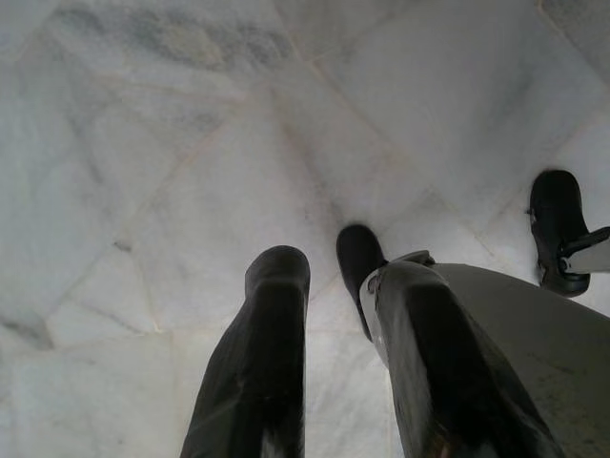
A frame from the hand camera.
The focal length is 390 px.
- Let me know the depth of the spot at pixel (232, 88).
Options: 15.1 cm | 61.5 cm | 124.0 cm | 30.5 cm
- 61.5 cm
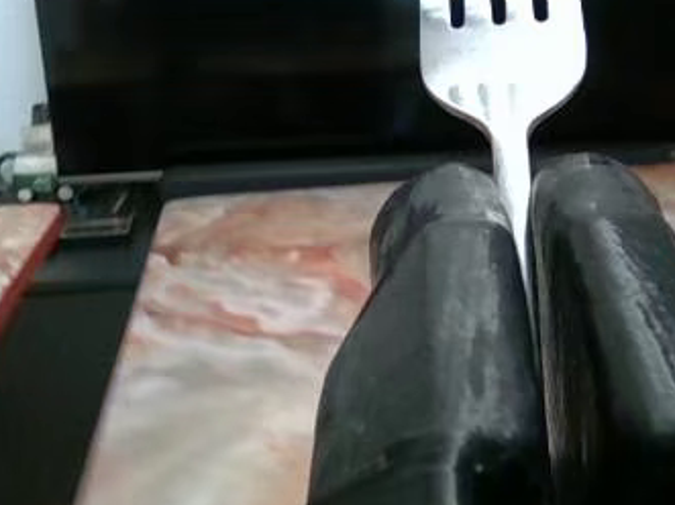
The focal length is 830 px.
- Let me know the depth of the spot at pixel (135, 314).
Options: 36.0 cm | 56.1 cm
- 56.1 cm
